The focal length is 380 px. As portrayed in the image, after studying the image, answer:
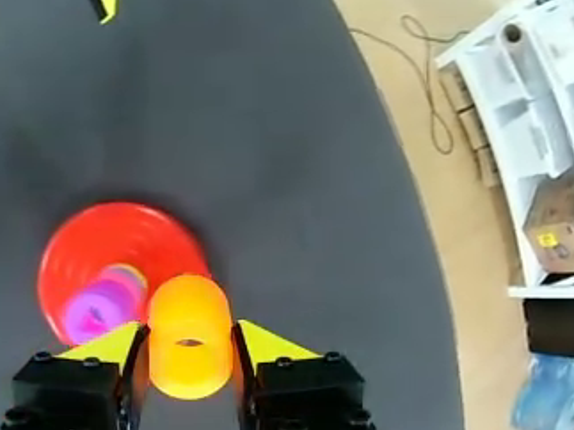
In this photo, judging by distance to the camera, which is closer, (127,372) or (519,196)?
(127,372)

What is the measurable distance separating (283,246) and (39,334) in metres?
0.278

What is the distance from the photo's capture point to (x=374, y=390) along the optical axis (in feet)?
1.421

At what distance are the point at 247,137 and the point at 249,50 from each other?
0.364ft

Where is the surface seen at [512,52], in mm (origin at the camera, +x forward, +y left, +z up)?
(1176, -921, 591)

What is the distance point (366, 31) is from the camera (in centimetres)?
137.8

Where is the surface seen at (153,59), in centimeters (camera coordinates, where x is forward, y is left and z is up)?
(37.8, 14.5, 17.6)

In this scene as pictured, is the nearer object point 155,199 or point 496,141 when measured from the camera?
point 155,199

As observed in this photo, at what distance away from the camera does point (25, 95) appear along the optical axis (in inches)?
12.78

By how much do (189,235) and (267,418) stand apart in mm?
296

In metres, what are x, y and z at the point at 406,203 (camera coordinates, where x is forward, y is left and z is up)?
(0.468, -0.154, 0.013)

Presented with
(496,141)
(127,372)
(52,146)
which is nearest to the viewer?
(127,372)

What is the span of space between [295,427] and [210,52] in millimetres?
409

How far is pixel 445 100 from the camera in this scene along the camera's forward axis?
1.466 m

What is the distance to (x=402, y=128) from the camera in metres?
1.367

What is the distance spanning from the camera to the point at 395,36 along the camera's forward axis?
1.424 m

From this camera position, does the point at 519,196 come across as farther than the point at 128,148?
Yes

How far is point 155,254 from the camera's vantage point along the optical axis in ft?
1.116

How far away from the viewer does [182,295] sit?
132mm

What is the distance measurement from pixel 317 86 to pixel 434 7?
1.557 meters

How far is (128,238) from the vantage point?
0.334 m

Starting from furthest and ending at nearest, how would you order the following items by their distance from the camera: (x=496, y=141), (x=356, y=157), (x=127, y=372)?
(x=496, y=141)
(x=356, y=157)
(x=127, y=372)

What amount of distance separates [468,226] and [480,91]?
1.811ft
